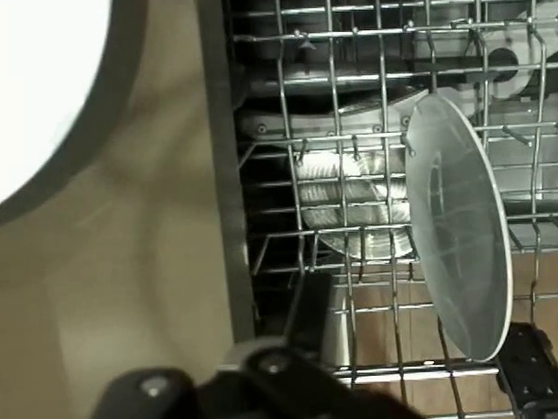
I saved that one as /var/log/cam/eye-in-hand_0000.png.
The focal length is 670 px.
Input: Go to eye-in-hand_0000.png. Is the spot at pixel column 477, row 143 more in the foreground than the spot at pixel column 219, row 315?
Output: Nope.
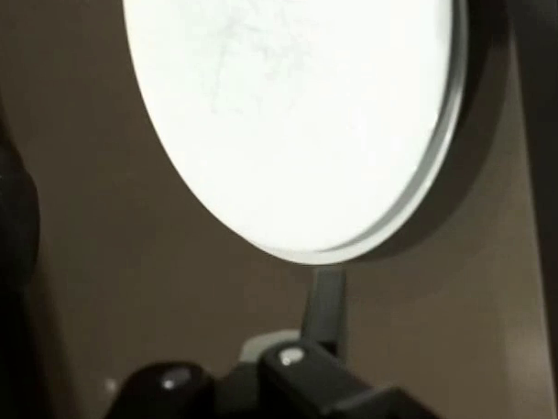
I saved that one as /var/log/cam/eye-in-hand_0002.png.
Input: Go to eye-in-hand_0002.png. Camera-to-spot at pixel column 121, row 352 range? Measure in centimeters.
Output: 55.1 centimeters.
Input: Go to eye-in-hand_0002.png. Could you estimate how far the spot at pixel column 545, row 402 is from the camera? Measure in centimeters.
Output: 26.0 centimeters.
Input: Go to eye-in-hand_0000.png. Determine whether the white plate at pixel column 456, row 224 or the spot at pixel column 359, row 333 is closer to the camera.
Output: The white plate at pixel column 456, row 224.
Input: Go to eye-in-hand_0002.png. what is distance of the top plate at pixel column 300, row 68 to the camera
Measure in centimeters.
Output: 28.7 centimeters.
